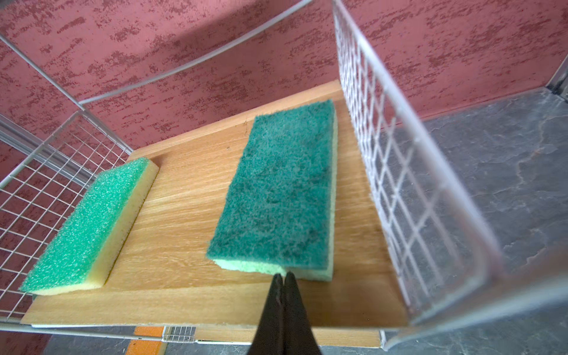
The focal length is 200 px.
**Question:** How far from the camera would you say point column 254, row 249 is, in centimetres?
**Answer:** Close to 10.3 cm.

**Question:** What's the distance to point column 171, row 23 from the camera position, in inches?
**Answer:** 13.0 in, roughly.

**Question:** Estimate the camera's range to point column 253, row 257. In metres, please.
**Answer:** Maybe 0.101 m.

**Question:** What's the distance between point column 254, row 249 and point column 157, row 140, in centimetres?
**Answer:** It's about 53.1 cm.

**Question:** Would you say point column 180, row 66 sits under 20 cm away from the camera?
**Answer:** No

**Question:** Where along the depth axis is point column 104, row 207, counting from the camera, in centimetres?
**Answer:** 18.6 cm from the camera.

